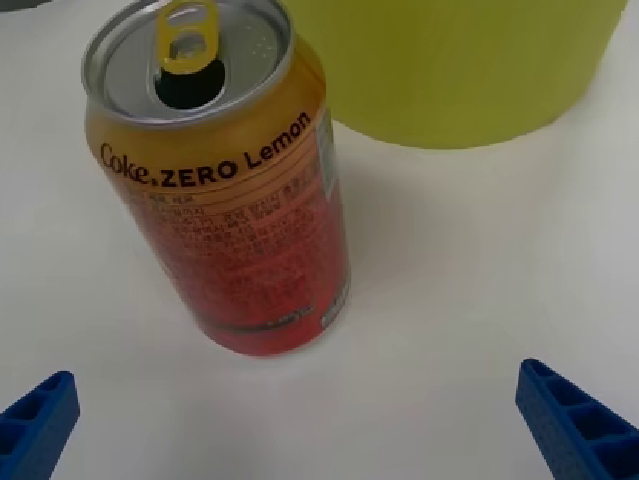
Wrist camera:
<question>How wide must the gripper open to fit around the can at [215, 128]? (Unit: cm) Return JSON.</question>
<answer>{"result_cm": 5.9}</answer>
